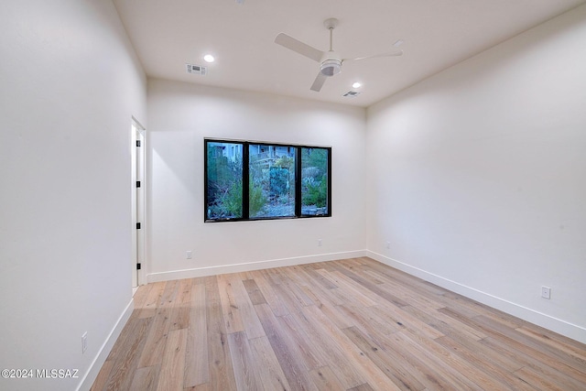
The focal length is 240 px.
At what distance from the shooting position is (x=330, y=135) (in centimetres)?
470

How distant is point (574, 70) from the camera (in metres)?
2.25

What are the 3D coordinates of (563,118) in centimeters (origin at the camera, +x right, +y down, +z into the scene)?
(260, -74, 233)

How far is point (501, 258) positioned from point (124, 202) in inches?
165

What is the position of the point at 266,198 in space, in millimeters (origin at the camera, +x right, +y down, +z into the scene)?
(-462, 49, 4289)

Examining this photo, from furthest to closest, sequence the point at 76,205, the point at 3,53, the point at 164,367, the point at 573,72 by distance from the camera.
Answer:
the point at 573,72
the point at 164,367
the point at 76,205
the point at 3,53

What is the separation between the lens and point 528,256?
8.46 ft

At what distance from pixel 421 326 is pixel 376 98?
373 centimetres

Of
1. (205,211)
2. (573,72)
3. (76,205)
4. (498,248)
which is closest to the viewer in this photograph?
(76,205)

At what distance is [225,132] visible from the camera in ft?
13.0

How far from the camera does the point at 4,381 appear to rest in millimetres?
982

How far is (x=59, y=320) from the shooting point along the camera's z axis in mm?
1381

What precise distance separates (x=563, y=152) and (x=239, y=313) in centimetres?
368

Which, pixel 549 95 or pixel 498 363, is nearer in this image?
pixel 498 363

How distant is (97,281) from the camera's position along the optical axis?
185 centimetres

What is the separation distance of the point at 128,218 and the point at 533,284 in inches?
171

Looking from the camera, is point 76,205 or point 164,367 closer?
point 76,205

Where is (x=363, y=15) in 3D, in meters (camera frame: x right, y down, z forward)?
(0.67, -1.72, 2.32)

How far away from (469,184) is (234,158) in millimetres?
3422

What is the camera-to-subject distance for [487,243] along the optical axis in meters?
2.94

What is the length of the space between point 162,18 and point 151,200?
92.1 inches

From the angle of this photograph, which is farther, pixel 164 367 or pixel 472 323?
pixel 472 323

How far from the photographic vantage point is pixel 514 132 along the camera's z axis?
268 centimetres
